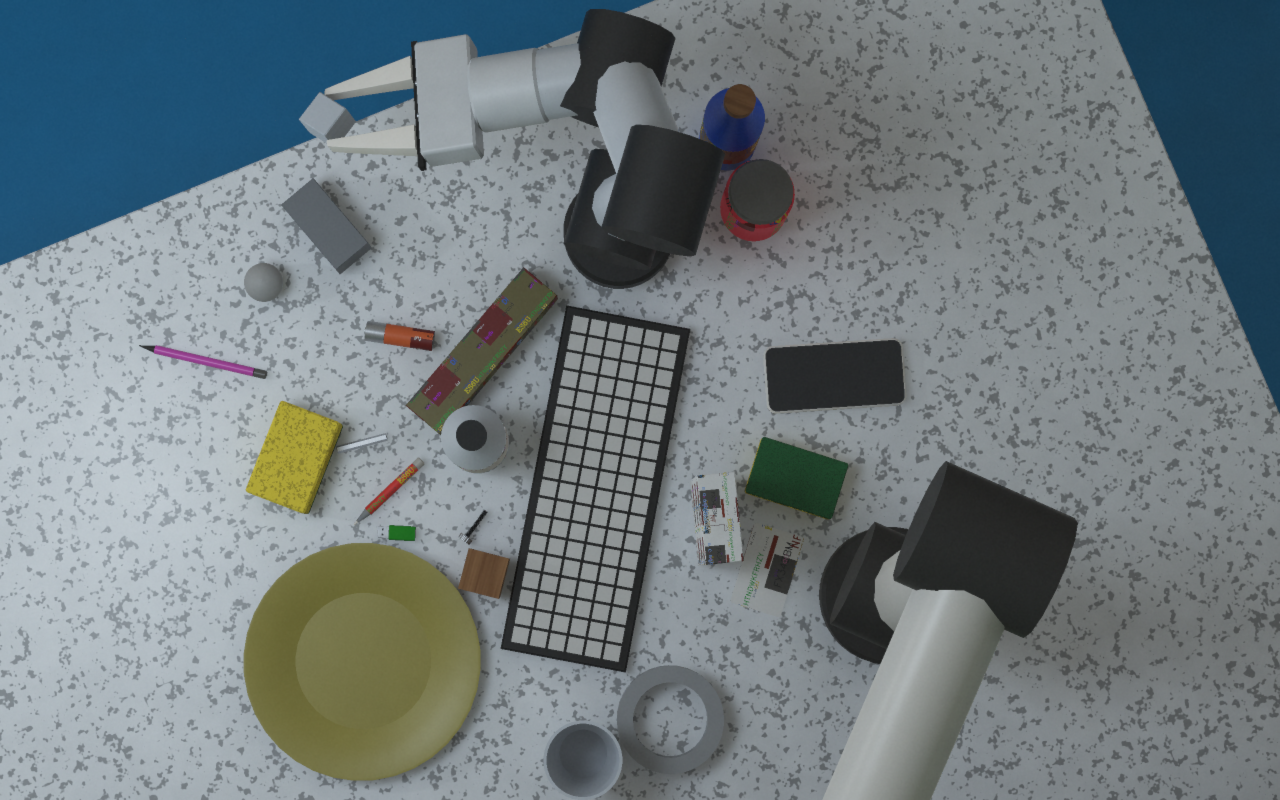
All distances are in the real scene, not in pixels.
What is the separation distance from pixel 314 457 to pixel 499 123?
416mm

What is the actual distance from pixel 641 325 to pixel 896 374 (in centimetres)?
26.8

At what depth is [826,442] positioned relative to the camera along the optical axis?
8.366 feet

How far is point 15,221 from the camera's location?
317.5cm

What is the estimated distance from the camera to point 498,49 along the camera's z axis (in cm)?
320.2

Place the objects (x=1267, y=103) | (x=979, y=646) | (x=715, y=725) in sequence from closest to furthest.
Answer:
(x=979, y=646)
(x=715, y=725)
(x=1267, y=103)

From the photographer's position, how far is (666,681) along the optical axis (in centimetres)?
250.6

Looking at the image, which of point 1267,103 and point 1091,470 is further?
point 1267,103

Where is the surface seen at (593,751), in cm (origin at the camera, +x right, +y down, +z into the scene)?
(-4.7, 35.8, 252.0)

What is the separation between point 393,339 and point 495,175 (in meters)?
0.20

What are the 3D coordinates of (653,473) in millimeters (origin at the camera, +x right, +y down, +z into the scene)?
(14, 75, 2528)

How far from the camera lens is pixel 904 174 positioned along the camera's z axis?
257.1 cm

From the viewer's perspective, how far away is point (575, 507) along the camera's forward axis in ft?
8.28

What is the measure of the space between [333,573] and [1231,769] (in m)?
0.94

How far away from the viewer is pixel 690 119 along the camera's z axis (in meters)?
2.57

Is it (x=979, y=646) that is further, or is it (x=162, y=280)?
(x=162, y=280)

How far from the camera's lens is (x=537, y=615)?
251.5 cm
